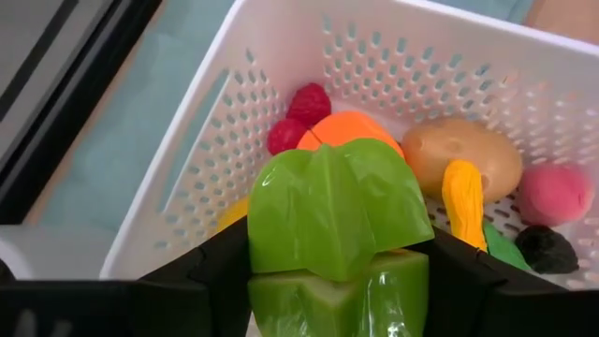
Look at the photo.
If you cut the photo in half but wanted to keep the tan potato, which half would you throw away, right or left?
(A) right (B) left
B

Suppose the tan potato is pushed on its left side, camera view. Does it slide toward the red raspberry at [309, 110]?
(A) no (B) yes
A

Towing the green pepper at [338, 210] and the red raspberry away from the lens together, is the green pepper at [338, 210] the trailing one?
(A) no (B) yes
B

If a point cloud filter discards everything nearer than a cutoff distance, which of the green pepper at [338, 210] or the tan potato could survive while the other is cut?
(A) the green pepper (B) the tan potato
B

